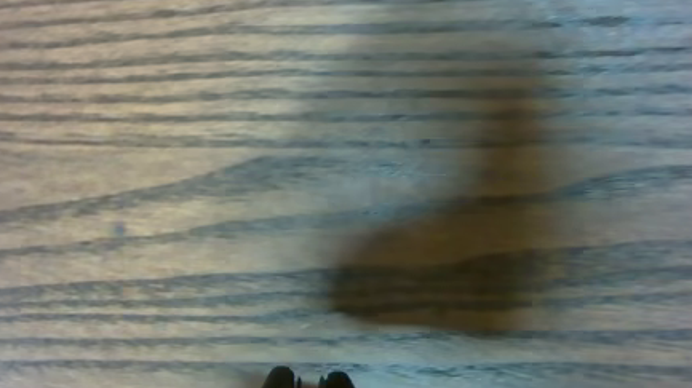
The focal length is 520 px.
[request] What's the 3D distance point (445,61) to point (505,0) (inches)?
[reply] 0.6 inches.
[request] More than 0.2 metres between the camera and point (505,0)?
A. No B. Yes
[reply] A
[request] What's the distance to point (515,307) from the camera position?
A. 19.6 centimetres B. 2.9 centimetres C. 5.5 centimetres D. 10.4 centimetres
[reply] D
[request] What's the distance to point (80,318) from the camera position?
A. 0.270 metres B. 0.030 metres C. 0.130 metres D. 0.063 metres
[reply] C
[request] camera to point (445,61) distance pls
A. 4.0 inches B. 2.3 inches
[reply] A
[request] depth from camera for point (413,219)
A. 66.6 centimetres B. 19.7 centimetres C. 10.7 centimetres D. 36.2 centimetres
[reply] C
